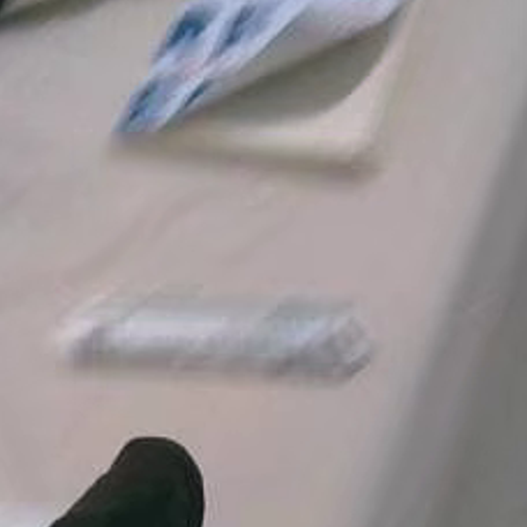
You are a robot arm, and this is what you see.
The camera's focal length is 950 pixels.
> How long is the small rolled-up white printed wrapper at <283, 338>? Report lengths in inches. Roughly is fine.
6 inches
